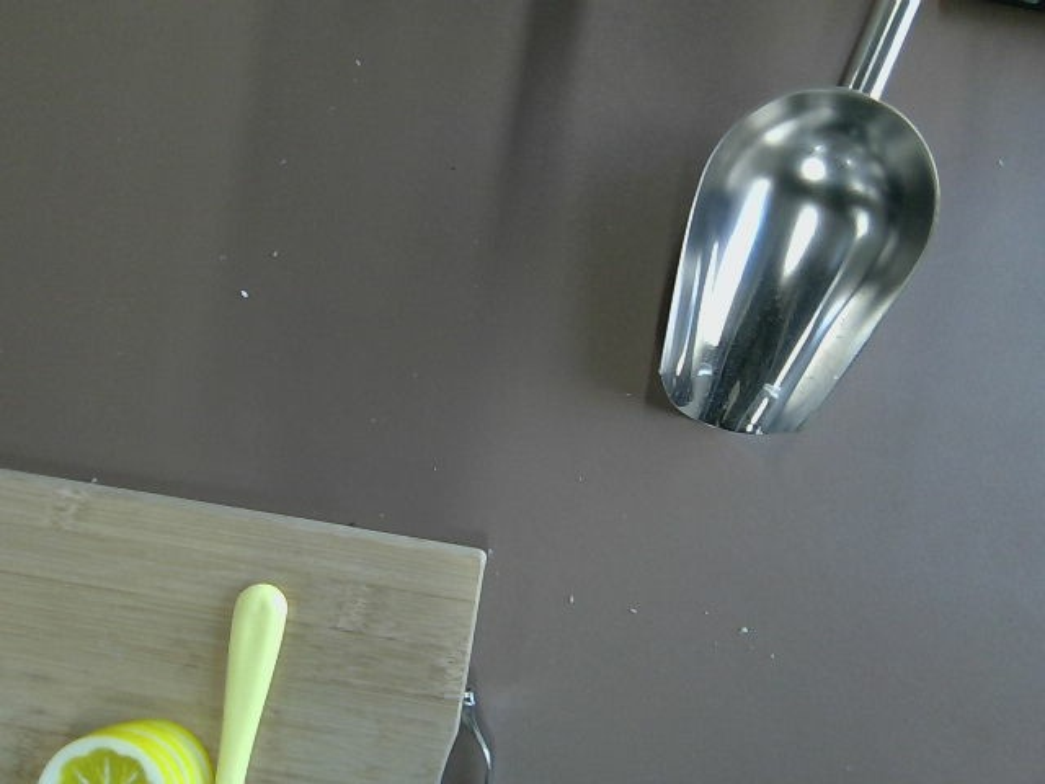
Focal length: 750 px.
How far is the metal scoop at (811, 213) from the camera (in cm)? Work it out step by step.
True size ≈ 9.7 cm
Edges: (709, 162), (914, 264)
Size in the image = √((914 − 709)² + (264 − 162)²) = 229 px
Depth = focal length × true size ÷ size in the image = 750 × 9.7 ÷ 229 = 31.8 cm
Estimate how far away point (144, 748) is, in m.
0.313
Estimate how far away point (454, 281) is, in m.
0.348
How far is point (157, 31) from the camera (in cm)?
34.8
